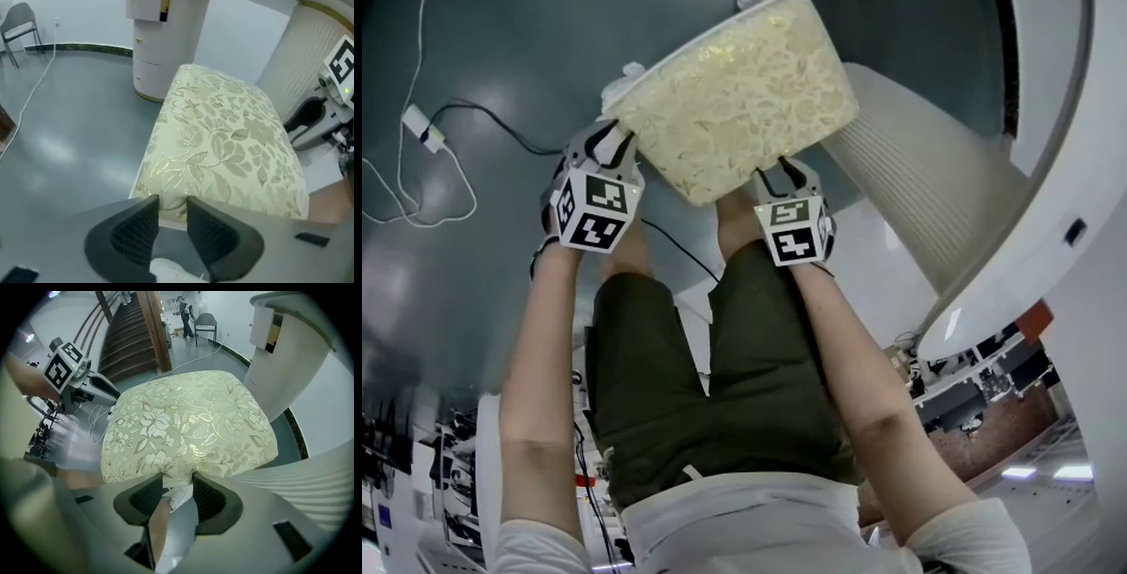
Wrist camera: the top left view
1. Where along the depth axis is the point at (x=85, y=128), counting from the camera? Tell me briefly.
The point at (x=85, y=128) is at a depth of 60.9 centimeters.
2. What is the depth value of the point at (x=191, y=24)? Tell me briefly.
The point at (x=191, y=24) has a depth from the camera of 47.7 centimeters.
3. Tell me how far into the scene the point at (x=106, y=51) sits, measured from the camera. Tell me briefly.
In camera coordinates, the point at (x=106, y=51) has a depth of 115.2 centimeters.
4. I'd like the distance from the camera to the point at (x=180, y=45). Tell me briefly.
Looking through the camera, the point at (x=180, y=45) is about 54.6 centimeters away.
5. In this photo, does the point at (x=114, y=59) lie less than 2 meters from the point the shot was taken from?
Yes
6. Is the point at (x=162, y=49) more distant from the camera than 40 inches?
No
